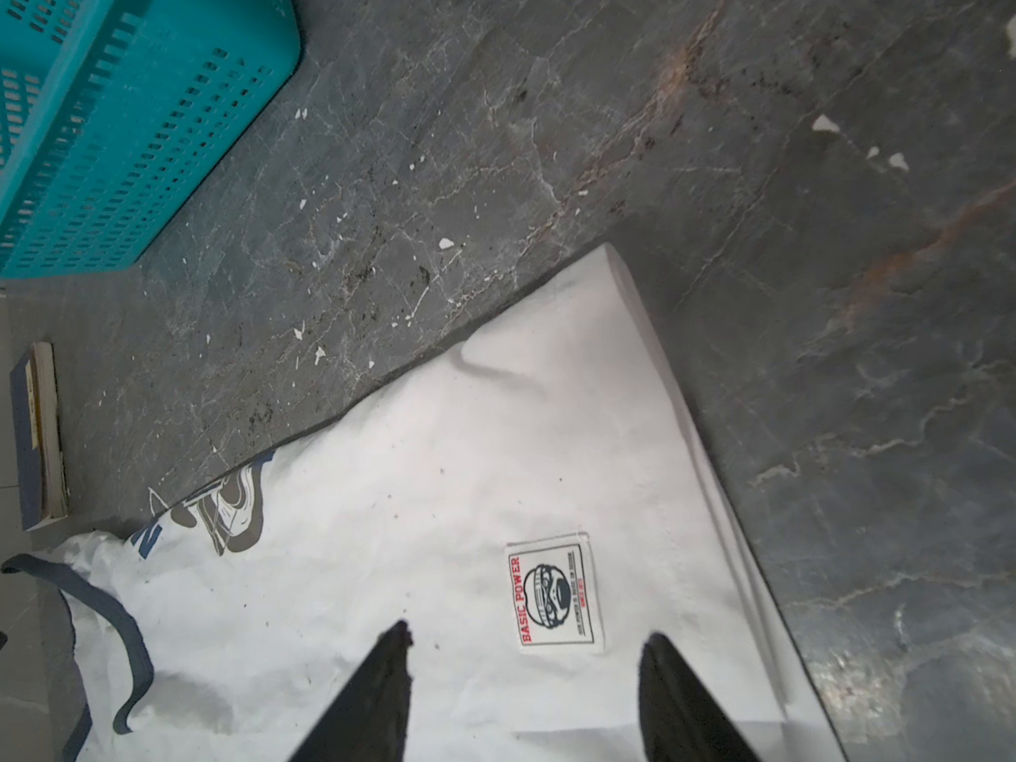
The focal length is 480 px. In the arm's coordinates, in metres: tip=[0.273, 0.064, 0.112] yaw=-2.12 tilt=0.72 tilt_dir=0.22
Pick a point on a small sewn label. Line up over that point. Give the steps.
Small sewn label: at (555, 591)
Going straight down, the gripper lands at: (669, 536)
Error right in the image ≈ -0.048 m
Error up in the image ≈ -0.028 m
Image right, in the arm's axes = (cos(yaw), sin(yaw)) = (cos(-2.12), sin(-2.12)) = (-0.522, -0.853)
Image up, in the arm's axes = (-sin(yaw), cos(yaw)) = (0.853, -0.522)
Move = error right · image right + error up · image up = -0.048 · (-0.522, -0.853) + (-0.028) · (0.853, -0.522) = (0.001, 0.056) m
New position = tip + move = (0.273, 0.064) + (0.001, 0.056) = (0.274, 0.120) m
Length of the move = √(0.001² + 0.056²) = 0.056 m
Lined up to begin with (within 0.02 m)? 0.056 ≥ 0.02, so no
